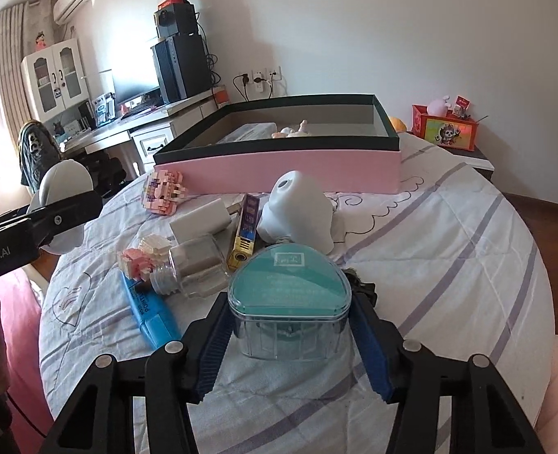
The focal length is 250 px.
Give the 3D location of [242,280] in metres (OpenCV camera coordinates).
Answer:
(-0.016, 0.023, 0.107)

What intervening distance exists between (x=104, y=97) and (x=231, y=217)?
228.2 centimetres

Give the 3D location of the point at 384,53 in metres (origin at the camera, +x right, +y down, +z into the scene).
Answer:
(0.528, -0.903, 0.987)

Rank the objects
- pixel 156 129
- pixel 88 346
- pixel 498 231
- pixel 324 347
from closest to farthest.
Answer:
pixel 324 347
pixel 88 346
pixel 498 231
pixel 156 129

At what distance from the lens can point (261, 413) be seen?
0.330 feet

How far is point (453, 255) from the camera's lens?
154mm

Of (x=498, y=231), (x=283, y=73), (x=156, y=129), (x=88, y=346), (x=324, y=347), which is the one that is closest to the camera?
(x=324, y=347)

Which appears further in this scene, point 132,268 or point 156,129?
point 156,129

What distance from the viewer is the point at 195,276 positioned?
0.570 ft

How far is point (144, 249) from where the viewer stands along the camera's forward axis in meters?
0.18

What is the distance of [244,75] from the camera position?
127.9cm

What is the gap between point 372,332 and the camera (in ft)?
0.25

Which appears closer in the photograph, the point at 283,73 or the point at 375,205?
the point at 375,205

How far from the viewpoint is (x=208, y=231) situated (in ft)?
0.65

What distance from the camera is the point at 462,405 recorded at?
4.2 centimetres

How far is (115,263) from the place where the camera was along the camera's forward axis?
0.21m

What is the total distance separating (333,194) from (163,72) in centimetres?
128.9

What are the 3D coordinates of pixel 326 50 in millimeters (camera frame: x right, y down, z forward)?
(236, -928, 1075)

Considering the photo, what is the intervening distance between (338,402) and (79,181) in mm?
195

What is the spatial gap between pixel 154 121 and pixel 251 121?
874 millimetres

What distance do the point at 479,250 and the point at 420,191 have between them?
93mm

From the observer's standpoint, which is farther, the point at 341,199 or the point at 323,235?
the point at 341,199
